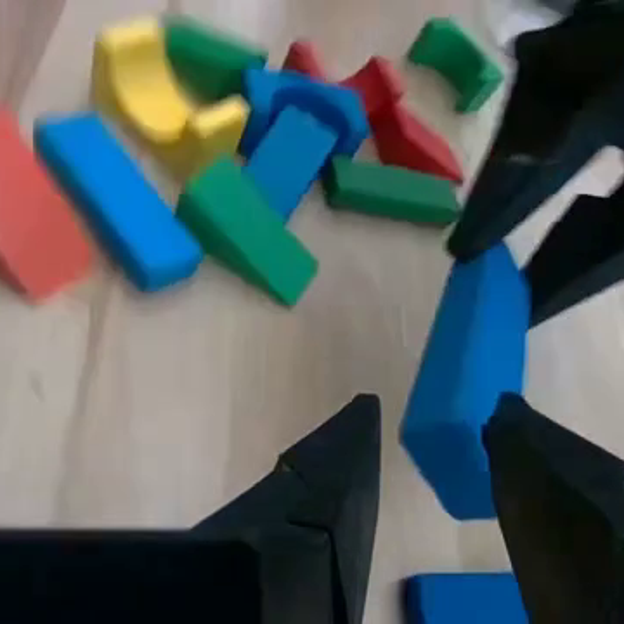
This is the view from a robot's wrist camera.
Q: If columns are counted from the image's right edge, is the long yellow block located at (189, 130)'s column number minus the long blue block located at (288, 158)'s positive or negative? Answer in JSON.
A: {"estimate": "positive"}
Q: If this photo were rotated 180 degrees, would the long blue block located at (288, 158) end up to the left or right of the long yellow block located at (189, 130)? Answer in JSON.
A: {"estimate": "left"}
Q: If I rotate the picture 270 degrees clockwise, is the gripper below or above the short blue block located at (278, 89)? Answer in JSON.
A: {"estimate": "above"}
